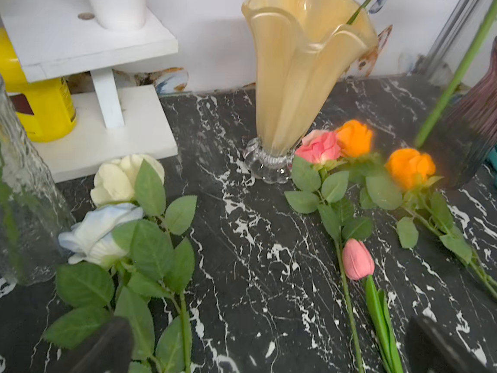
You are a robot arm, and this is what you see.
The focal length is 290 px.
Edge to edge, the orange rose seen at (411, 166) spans 6.2cm.
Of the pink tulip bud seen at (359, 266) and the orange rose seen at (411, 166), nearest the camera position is the pink tulip bud.
